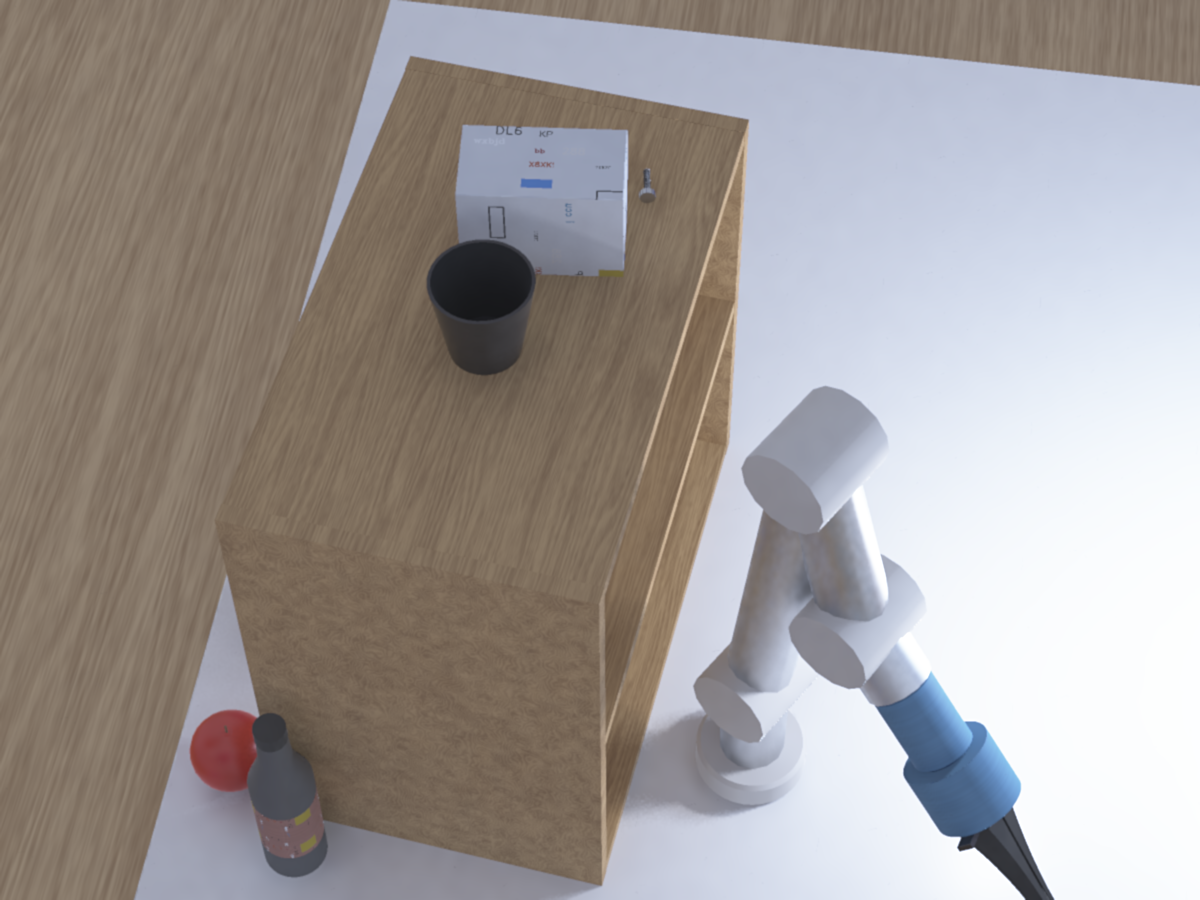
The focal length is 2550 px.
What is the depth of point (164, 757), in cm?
341.3
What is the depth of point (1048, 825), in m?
2.420
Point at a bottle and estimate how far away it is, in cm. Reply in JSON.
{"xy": [285, 801], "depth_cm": 227.7}
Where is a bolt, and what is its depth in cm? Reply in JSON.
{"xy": [647, 190], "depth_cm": 221.4}
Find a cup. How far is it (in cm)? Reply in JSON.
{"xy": [482, 296], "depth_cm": 213.1}
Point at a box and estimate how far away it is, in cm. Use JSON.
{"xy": [546, 195], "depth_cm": 209.8}
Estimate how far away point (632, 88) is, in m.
2.980
